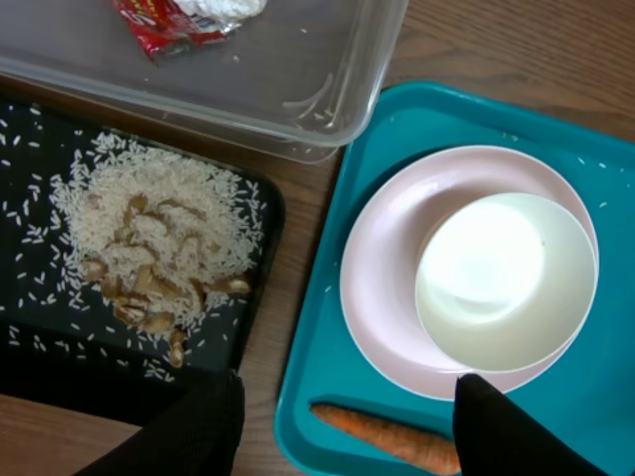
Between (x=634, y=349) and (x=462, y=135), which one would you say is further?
(x=634, y=349)

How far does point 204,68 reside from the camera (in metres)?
0.281

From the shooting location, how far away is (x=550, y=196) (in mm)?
288

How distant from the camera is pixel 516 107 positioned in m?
0.290

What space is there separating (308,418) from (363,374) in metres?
0.055

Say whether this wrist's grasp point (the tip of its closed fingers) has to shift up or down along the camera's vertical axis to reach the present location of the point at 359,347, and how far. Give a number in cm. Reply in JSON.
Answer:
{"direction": "down", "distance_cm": 4.3}

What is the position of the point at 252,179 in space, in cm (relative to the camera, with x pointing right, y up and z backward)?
(-4.4, 4.0, -30.1)

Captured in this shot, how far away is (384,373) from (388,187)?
134mm

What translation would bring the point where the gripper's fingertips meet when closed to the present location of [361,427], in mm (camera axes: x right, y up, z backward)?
(27, -110, -228)

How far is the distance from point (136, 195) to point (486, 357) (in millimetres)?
261

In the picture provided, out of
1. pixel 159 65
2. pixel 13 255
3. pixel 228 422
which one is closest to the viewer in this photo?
pixel 228 422

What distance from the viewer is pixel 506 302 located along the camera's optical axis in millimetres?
311

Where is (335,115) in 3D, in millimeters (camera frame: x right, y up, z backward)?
(12, 82, -288)

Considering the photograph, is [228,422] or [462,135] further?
[462,135]

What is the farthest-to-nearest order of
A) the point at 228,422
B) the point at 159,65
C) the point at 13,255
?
the point at 13,255 > the point at 159,65 > the point at 228,422

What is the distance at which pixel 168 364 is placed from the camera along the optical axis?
326 millimetres

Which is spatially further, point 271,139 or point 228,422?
point 271,139

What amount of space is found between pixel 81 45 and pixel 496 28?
0.272 m

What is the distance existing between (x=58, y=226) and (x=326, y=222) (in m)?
0.182

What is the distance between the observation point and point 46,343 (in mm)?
324

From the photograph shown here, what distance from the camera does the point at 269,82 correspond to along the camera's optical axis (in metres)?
0.284

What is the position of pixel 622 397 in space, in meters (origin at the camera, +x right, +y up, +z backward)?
(0.253, -0.132, -0.335)

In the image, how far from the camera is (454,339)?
0.295 meters

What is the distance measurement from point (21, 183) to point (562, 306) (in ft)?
1.245

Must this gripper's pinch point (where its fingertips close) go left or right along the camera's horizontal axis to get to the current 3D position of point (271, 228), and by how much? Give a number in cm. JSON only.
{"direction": "left", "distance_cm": 3.8}

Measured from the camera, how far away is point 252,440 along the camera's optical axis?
0.343 meters

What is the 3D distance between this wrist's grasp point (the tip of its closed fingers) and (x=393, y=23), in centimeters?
16.0
